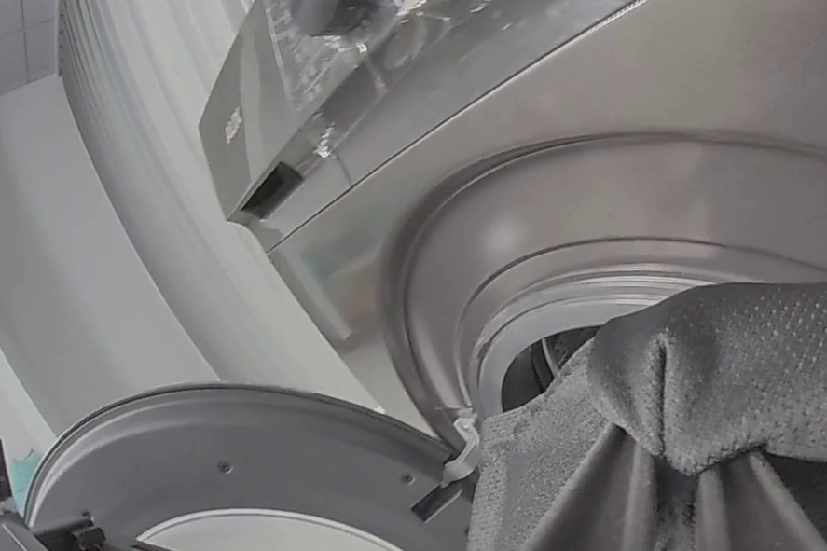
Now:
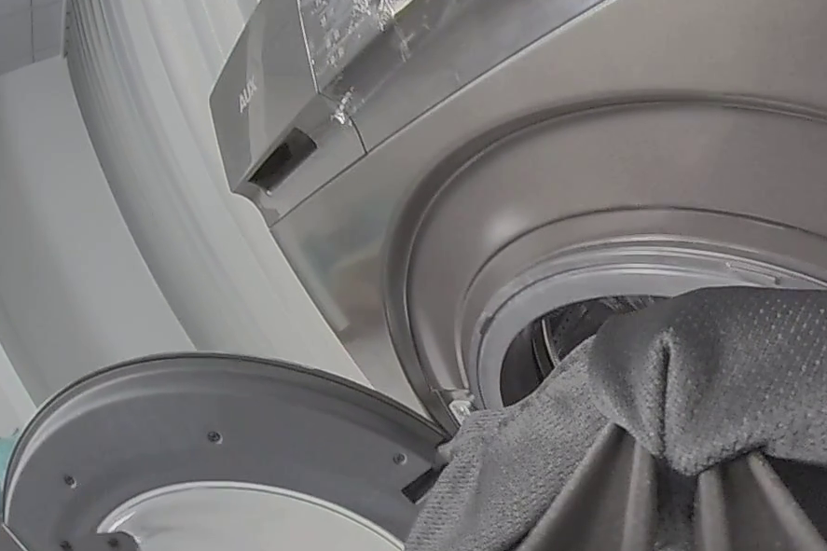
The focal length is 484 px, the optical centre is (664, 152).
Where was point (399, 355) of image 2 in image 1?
[401, 377]
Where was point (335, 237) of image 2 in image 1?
[329, 262]
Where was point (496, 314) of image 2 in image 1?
[493, 339]
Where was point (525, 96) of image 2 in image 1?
[503, 133]
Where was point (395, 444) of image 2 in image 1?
[404, 465]
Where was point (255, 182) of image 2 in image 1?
[249, 210]
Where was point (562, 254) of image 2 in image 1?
[553, 282]
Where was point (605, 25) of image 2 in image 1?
[578, 62]
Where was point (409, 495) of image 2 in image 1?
[419, 513]
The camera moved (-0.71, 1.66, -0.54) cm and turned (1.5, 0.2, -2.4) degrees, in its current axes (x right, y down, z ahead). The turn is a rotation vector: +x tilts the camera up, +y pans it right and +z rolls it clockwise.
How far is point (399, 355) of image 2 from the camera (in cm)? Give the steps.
Same point in image 1: (401, 377)
Lens distortion: too large to triangulate
Depth ≈ 31.8 cm
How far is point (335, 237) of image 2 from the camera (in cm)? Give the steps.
Same point in image 1: (329, 262)
Lens distortion: too large to triangulate
Depth ≈ 28.5 cm
